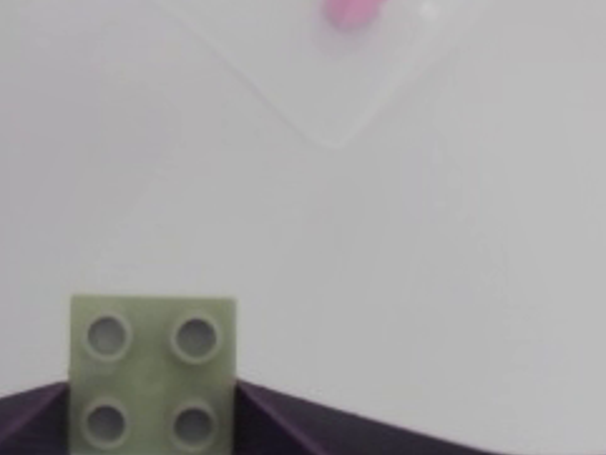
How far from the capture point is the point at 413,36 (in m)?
0.353

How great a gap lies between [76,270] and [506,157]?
0.827 feet

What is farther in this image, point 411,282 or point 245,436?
point 411,282

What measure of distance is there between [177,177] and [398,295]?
0.122 m

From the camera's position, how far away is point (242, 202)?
273mm

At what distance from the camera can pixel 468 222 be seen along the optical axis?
30.5 centimetres

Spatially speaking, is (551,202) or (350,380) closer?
(350,380)

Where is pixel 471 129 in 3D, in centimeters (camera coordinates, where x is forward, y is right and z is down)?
(33.4, 10.4, -5.8)

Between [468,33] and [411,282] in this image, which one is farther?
[468,33]

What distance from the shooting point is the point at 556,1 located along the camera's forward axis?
42.7cm

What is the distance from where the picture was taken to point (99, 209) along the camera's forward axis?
9.95 inches

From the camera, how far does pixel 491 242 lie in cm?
30.4

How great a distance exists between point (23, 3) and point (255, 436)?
306 mm

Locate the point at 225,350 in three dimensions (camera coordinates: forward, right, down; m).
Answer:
(0.099, -0.013, 0.022)

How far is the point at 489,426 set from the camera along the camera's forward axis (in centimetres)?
26.3

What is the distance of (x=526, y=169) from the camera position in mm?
334

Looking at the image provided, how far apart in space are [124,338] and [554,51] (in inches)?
15.93
